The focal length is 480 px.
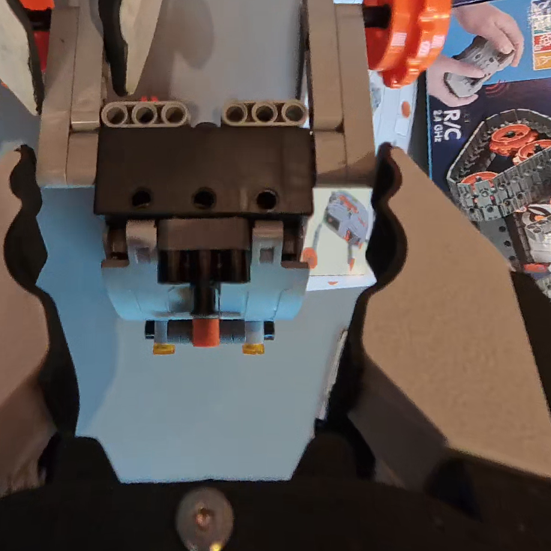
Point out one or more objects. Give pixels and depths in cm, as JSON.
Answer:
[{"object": "black block", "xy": [203, 206], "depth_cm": 12.6}, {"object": "free wheel", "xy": [409, 12], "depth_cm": 12.4}]

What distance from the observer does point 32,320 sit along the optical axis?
76 millimetres

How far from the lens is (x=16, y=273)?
0.286ft

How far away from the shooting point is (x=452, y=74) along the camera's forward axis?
1.147 feet

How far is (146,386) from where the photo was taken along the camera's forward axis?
9.63 inches

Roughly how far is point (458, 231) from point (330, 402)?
9.07 inches

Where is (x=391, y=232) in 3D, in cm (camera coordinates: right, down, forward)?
(2.3, -1.0, 10.2)

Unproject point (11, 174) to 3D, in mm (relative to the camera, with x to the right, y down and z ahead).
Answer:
(-62, -24, 104)

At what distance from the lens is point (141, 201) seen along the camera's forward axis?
12.3cm

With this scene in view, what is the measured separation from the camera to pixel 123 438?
23.9 centimetres

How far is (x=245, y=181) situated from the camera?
0.401 ft

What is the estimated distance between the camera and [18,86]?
0.374ft
